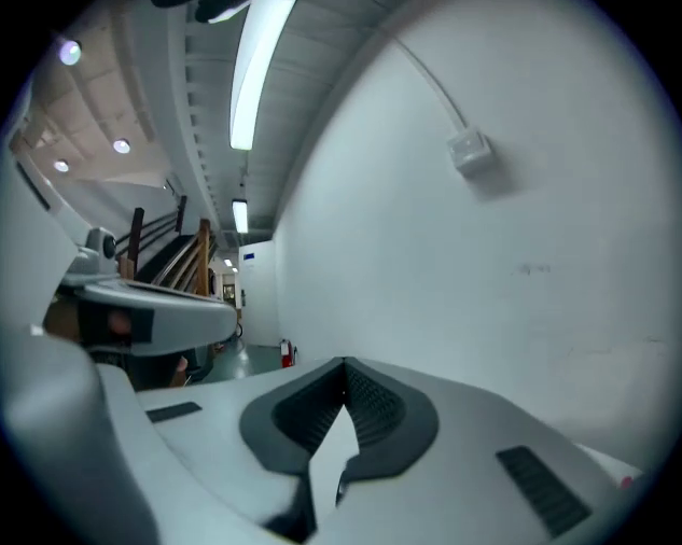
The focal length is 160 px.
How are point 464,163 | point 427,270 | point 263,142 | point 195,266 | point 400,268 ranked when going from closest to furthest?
1. point 464,163
2. point 427,270
3. point 400,268
4. point 263,142
5. point 195,266

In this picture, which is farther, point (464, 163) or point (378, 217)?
point (378, 217)

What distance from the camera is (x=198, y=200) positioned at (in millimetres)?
1762

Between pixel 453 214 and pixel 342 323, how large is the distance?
0.669 metres

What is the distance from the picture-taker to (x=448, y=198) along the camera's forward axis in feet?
1.032

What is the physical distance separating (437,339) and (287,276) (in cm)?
170.4

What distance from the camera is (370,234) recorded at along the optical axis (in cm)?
57.8

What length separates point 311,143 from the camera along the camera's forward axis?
3.522 ft

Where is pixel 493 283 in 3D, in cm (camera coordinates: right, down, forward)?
(29.8, 2.1, 24.6)

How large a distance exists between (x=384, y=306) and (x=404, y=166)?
446mm

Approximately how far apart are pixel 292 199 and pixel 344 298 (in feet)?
4.098

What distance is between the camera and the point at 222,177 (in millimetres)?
1590

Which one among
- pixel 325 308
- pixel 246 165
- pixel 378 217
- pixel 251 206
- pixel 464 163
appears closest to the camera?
pixel 464 163

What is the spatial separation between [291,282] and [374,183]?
136.3 centimetres

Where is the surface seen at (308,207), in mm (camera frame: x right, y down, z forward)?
(-237, -479, 1136)

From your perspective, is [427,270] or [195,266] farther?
[195,266]

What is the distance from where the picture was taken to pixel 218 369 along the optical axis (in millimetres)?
2079

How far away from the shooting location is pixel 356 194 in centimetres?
63.4

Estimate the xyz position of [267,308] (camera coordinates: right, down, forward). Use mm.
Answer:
(-1426, 701, 2974)

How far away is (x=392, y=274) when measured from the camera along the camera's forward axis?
1.618 ft

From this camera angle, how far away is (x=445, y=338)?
0.341 metres

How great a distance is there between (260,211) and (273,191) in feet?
2.106

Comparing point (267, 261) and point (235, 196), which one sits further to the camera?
point (267, 261)
